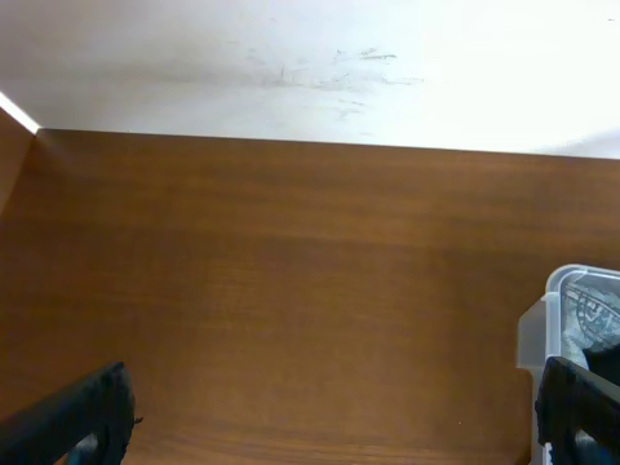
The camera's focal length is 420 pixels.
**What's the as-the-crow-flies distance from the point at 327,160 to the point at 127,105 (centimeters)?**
28.2

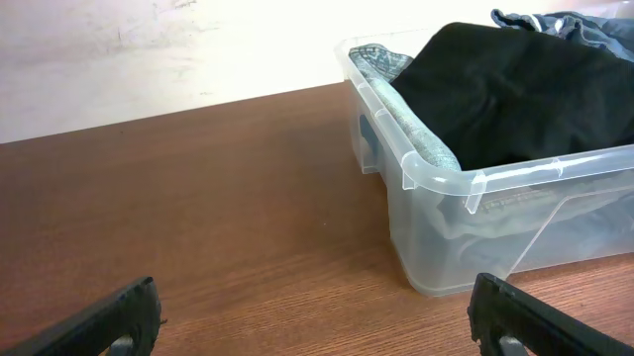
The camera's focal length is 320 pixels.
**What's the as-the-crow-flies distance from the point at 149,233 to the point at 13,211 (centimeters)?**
21.2

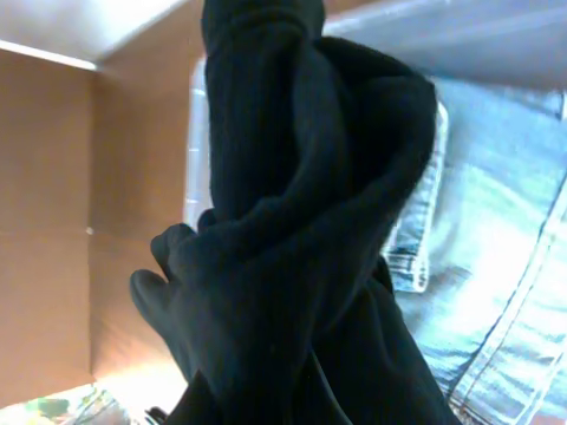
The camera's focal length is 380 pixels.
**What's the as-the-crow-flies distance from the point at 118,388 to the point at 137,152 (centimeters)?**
52.9

